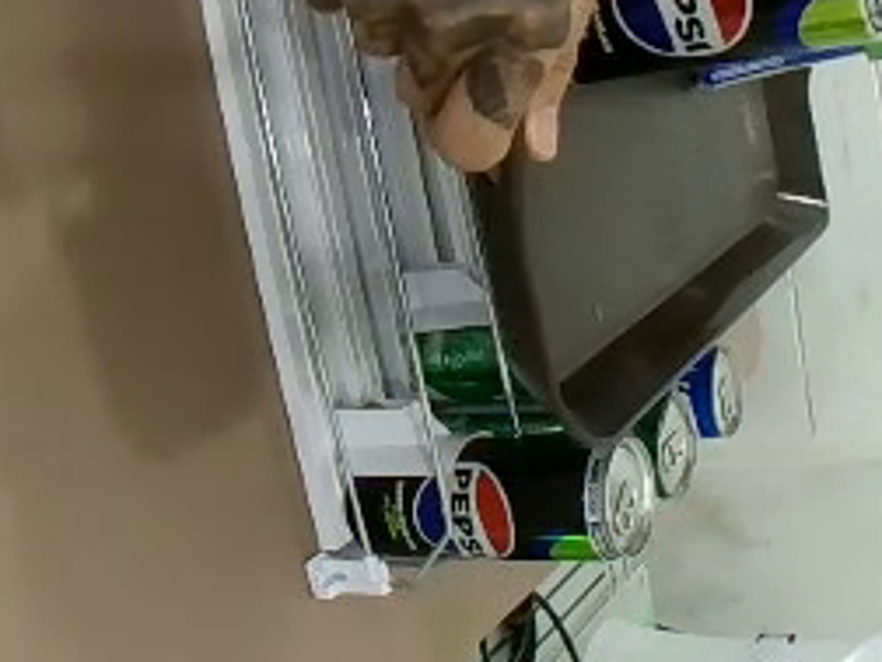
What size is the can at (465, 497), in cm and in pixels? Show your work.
True size ≈ 13.6 cm
Edge pixels: (355, 497), (652, 497)
Size in the image = 652 - 355 = 297 px
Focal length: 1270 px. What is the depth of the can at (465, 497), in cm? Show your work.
Distance from the camera = focal length * true size / size in the image = 1270 * 13.6 / 297 = 58.2 cm
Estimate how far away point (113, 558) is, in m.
0.458
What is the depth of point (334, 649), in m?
0.580
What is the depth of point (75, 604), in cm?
43.8
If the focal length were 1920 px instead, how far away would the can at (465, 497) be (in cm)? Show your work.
Distance from the camera = focal length * true size / size in the image = 1920 * 13.6 / 297 = 87.9 cm
